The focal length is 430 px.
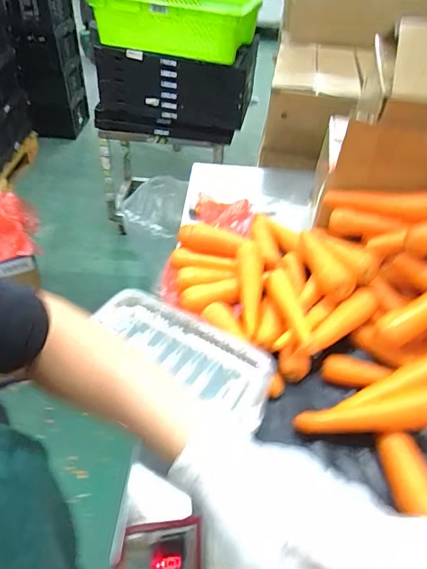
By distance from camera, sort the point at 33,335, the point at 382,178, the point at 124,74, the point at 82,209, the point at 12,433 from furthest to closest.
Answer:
the point at 82,209
the point at 124,74
the point at 382,178
the point at 33,335
the point at 12,433

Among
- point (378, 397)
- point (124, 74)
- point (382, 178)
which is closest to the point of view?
point (378, 397)

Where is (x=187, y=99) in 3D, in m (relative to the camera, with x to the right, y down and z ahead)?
(-0.097, -0.701, 1.609)

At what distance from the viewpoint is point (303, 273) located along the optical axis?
0.797 m

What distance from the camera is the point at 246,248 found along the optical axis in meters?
0.756

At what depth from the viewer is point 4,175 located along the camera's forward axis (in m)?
2.329

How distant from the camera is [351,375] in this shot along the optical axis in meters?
0.638

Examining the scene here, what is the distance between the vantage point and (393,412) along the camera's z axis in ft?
1.820

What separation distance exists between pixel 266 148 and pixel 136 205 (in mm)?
421

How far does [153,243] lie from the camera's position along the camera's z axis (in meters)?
1.953

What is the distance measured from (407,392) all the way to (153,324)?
13.97 inches

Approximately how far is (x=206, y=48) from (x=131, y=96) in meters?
0.343

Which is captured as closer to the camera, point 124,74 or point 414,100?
point 414,100

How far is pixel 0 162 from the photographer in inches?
87.76

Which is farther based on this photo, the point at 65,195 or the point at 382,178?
the point at 65,195

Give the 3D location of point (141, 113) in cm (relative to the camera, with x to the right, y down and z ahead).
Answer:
(-28.4, -67.6, 167.8)

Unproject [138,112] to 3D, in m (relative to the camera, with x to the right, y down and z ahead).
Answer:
(-0.294, -0.677, 1.675)

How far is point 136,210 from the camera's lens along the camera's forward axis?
1.293m

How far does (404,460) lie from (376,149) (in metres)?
0.539

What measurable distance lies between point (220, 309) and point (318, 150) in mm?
682

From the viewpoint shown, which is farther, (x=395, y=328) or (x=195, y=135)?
(x=195, y=135)

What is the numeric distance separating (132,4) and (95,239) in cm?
102.6

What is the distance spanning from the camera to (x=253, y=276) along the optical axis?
747 mm
